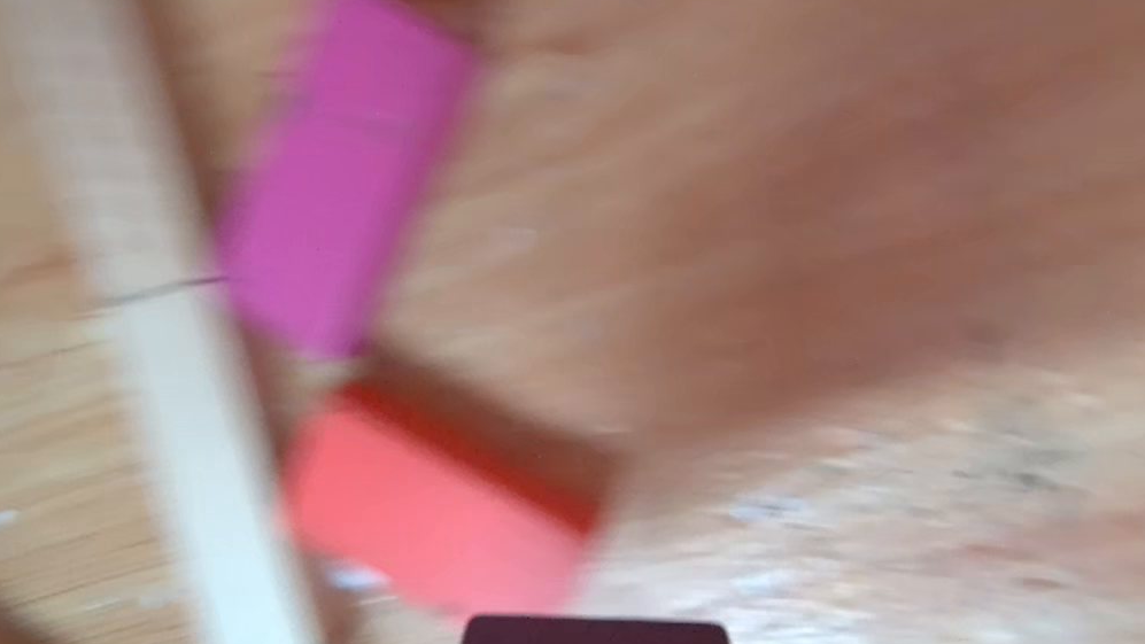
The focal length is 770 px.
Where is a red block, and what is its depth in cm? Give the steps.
Location: (470, 534)
Endpoints: (297, 445), (573, 590)
Span in the image = sqrt((573 - 297)^2 + (590 - 445)^2) = 312 px
Real span: about 6.2 cm
Distance from the camera = focal length * real span / span in the image = 770 * 6.2 / 312 = 15.3 cm
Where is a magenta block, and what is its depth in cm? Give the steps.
Location: (339, 165)
Endpoints: (271, 330), (408, 8)
Span in the image = sqrt((408 - 271)^2 + (330 - 8)^2) = 350 px
Real span: about 6.2 cm
Distance from the camera = focal length * real span / span in the image = 770 * 6.2 / 350 = 13.6 cm
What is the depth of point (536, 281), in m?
0.154
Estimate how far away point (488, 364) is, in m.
0.160
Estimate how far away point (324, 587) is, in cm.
16.6
